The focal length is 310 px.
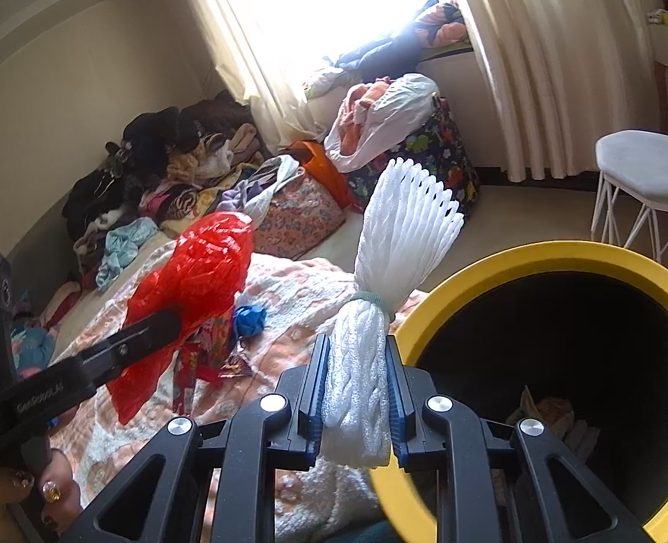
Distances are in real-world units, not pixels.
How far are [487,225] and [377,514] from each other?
1129mm

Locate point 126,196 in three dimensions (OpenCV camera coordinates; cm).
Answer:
(-119.9, -42.0, 142.3)

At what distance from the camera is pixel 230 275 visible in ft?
0.502

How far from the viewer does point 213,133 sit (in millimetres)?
1592

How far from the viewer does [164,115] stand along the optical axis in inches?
56.28

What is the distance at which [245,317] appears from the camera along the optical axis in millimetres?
323

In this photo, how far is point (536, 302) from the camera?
0.766ft

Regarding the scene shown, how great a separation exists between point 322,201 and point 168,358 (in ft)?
4.667

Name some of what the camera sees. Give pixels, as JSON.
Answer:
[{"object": "white stool", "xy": [657, 181]}, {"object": "white foam net sleeve", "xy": [397, 251]}]

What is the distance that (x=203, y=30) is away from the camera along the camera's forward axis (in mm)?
1401

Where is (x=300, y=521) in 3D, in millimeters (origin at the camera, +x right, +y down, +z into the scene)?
(-30, 193, 177)

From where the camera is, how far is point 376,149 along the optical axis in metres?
0.988

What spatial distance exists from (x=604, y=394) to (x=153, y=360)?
1.329ft

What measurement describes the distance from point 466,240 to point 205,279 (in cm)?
109.4

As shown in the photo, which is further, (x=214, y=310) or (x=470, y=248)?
(x=470, y=248)

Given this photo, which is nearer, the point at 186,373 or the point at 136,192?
the point at 186,373

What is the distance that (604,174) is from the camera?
15.95 inches

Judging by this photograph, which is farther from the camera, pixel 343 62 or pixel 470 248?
pixel 343 62
